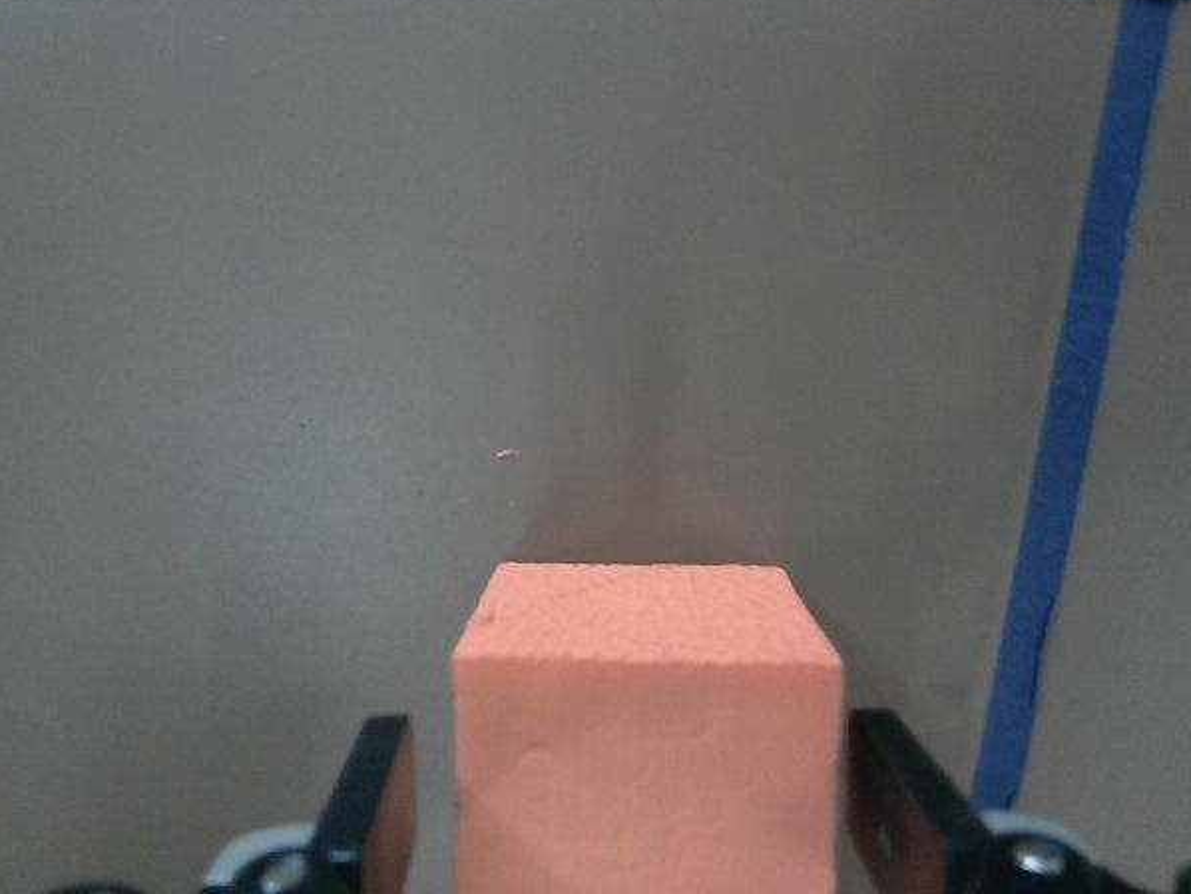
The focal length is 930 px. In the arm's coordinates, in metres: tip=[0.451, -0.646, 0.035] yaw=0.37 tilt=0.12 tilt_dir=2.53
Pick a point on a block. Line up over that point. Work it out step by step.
Block: pixel (648, 709)
Spot straight below the gripper: (626, 752)
Gap right in the image ≈ 0.004 m
Gap up in the image ≈ 0.016 m
Image right, in the arm's axes = (cos(yaw), sin(yaw)) = (cos(0.37), sin(0.37)) = (0.932, 0.362)
Image up, in the arm's axes = (-sin(yaw), cos(yaw)) = (-0.362, 0.932)
Move = gap right · image right + gap up · image up = 0.004 · (0.932, 0.362) + 0.016 · (-0.362, 0.932) = (-0.002, 0.016) m
Target = tip + move = (0.451, -0.646) + (-0.002, 0.016) = (0.449, -0.630) m
Length of the move = √((-0.002)² + 0.016²) = 0.016 m
Lined up already (within 0.02 m)? 0.016 < 0.02, so yes
